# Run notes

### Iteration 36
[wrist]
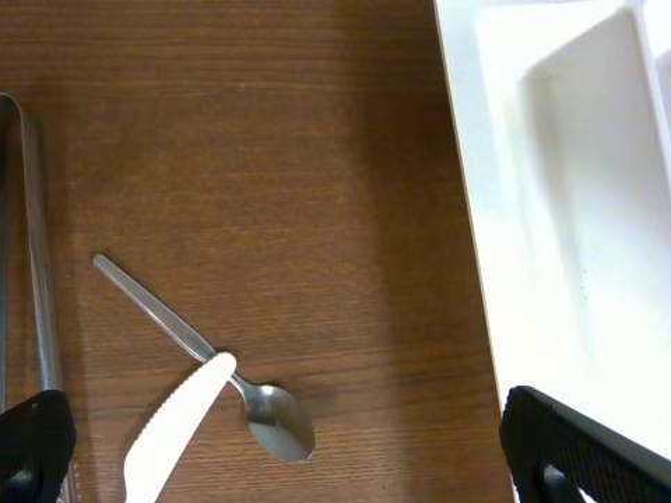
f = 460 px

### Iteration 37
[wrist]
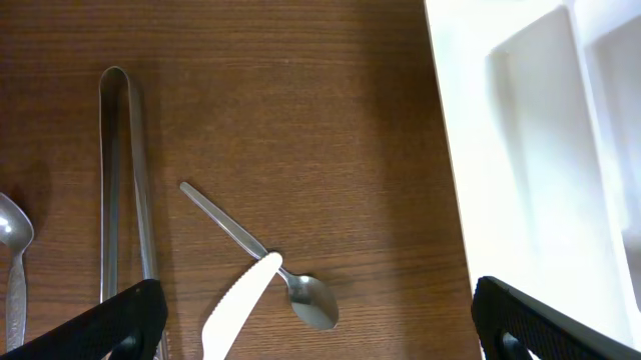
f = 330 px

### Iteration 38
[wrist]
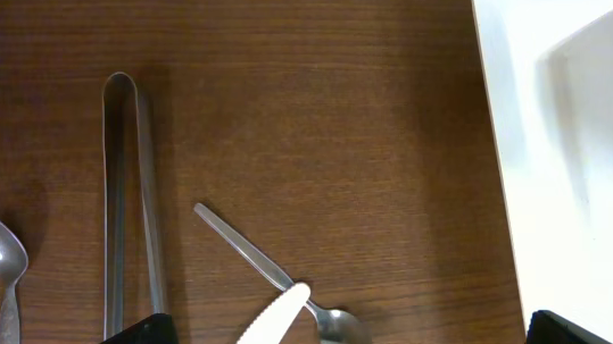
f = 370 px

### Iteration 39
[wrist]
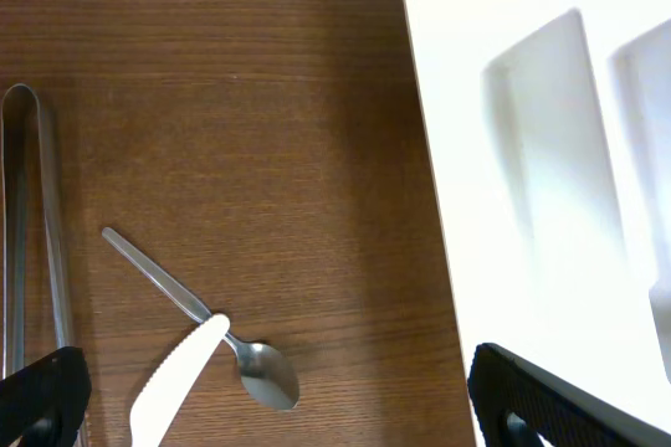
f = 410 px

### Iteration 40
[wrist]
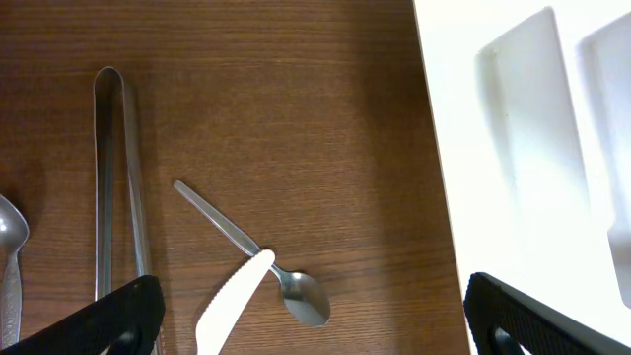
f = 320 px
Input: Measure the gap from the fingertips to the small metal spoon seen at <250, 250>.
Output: Distance is 138 mm.
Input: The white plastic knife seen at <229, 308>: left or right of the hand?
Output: Left, as far as I can tell.
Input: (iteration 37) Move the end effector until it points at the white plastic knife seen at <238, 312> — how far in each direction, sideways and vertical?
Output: Slide 55 mm to the left and 103 mm down.
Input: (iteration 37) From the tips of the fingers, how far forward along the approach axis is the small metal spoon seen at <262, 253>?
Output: About 109 mm along the axis.
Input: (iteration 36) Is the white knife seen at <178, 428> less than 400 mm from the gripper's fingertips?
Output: Yes.
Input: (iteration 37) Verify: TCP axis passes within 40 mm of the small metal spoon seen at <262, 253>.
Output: No.
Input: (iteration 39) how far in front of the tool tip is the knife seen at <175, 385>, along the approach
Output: Close to 87 mm.
